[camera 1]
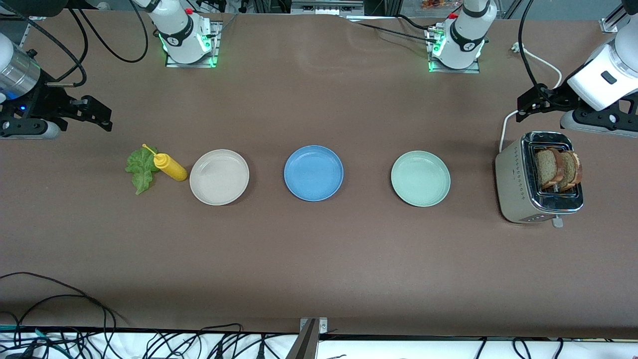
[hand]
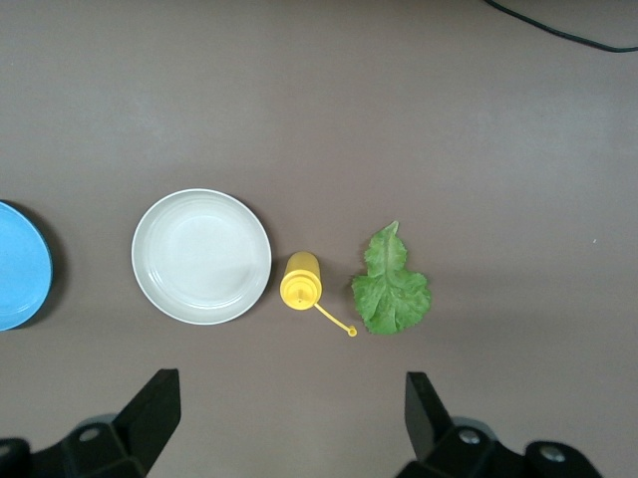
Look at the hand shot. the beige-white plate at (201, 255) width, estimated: 20 centimeters
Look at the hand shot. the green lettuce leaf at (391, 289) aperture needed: 9 centimeters
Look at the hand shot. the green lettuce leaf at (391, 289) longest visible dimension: 14 centimeters
